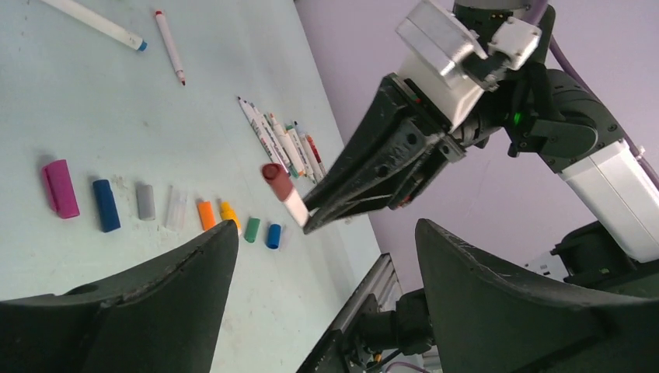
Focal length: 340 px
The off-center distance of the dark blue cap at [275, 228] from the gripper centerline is seven centimetres to the left.
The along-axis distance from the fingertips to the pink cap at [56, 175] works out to seven centimetres.
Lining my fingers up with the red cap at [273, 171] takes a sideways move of three centimetres to the left.
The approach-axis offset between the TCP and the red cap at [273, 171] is four centimetres.
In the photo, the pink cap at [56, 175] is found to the left of the gripper.
